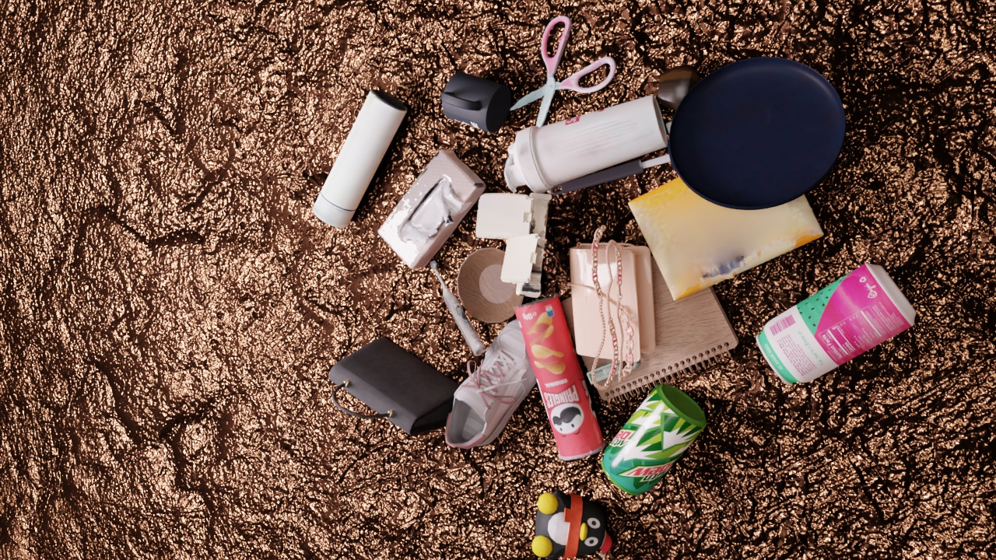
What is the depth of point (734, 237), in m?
0.868
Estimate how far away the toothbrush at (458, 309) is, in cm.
112.0
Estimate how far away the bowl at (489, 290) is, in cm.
110.3
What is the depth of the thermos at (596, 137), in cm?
99.2
